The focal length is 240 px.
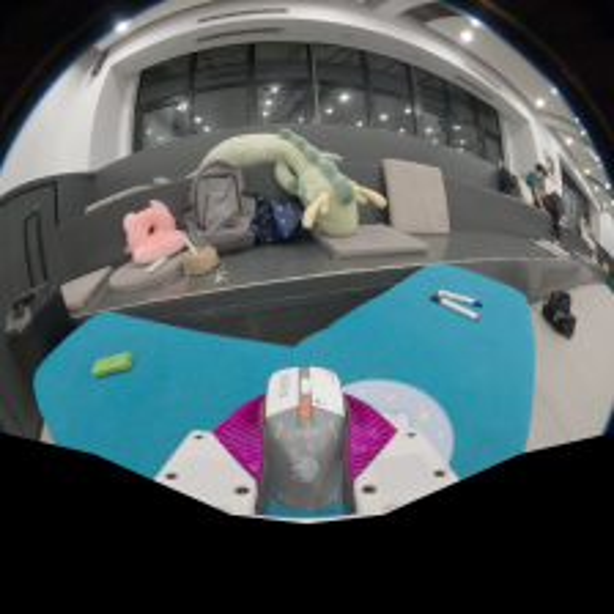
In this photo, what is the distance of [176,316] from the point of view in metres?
0.689

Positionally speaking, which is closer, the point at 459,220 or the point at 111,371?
the point at 111,371

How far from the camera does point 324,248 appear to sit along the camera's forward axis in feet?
3.312

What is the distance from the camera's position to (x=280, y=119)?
2019 millimetres

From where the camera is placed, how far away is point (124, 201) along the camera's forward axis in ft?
2.972

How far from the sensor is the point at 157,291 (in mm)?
722

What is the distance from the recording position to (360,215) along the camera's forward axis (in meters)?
1.283

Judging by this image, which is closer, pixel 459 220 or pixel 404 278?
pixel 404 278

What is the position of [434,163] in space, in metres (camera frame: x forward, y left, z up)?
(1.713, -1.194, 1.345)

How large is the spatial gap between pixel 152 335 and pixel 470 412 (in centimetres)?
66.3

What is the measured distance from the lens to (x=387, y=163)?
1.142m

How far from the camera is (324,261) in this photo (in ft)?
2.839

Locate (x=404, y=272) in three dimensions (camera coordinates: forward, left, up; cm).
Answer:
(82.2, -35.4, 12.2)

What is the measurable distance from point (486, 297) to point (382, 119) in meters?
2.794

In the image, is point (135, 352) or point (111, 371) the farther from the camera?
point (135, 352)

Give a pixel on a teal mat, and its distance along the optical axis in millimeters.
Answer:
(248,344), 461 millimeters

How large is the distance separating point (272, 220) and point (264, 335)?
0.554 meters

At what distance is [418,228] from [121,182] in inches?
83.70
